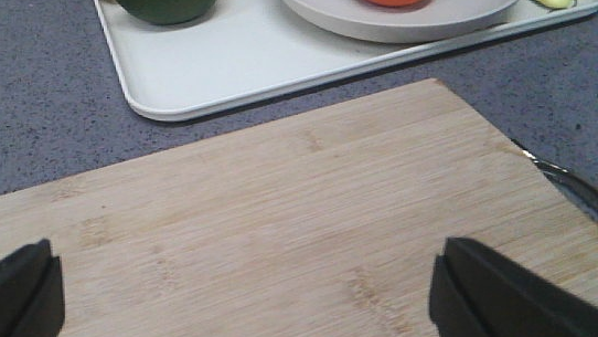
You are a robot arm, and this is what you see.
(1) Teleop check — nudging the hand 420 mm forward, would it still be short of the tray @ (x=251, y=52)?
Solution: nope
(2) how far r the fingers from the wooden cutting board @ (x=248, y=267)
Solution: approximately 12.4 cm
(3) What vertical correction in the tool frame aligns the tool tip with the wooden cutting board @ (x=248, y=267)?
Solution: 6.0 cm down
